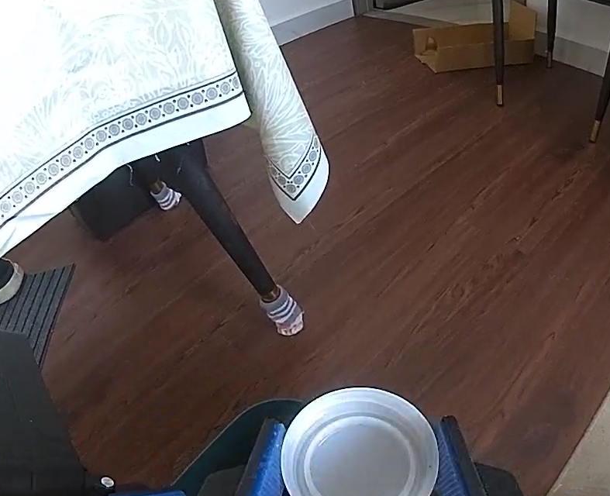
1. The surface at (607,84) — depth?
Approximately 95.4 cm.
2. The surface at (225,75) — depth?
Approximately 41.8 cm.
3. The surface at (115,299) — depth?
Approximately 96.5 cm.
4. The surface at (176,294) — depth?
Approximately 93.4 cm.
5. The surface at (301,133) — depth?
Approximately 49.4 cm.
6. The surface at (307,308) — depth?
Approximately 84.1 cm.
